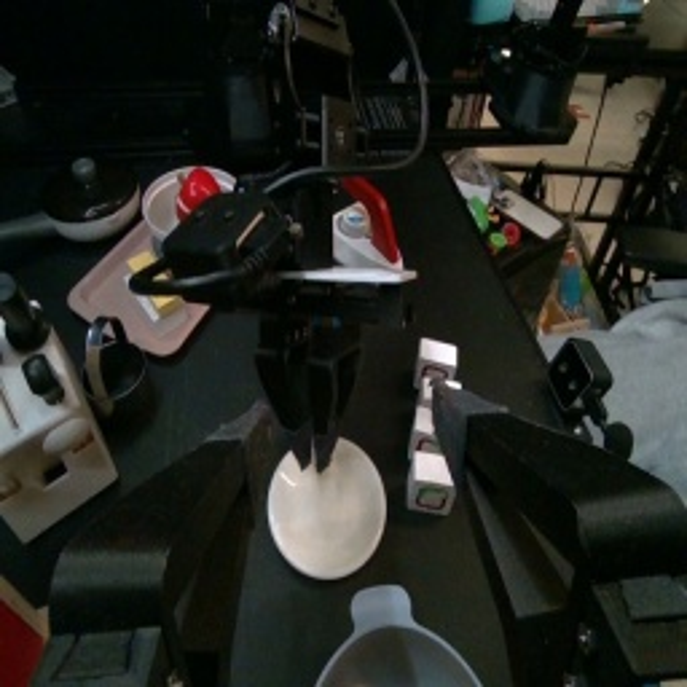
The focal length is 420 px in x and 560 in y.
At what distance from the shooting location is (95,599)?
2.68 inches

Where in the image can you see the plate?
(336,532)

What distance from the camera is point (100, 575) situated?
0.069 m

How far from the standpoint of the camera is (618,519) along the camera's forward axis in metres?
0.073

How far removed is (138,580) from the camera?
0.226ft

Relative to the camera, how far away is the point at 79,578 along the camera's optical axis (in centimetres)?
6.9

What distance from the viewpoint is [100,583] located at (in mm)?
69

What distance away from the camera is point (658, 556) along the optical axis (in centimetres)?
7.2

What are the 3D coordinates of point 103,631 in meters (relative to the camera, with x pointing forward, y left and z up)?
(0.068, 0.040, -0.035)

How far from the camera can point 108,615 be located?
6.8cm
